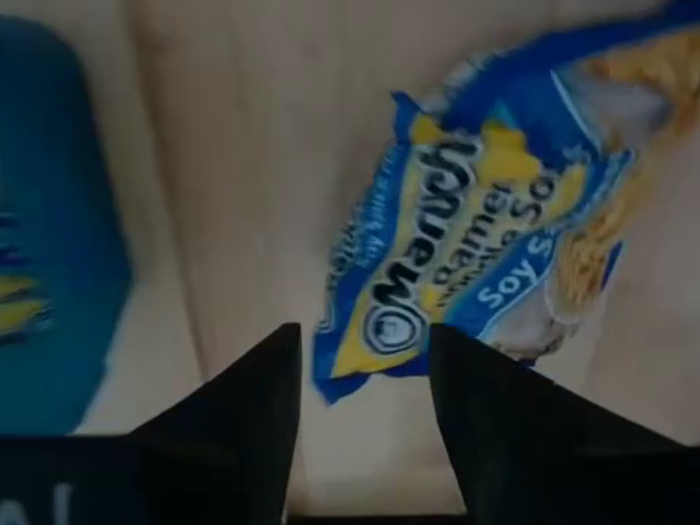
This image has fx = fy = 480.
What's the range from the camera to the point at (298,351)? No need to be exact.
9 cm.
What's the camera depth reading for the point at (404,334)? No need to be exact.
15 cm.
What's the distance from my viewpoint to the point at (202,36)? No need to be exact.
15 cm.
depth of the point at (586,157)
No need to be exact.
13 cm.
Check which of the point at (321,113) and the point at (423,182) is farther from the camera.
The point at (321,113).
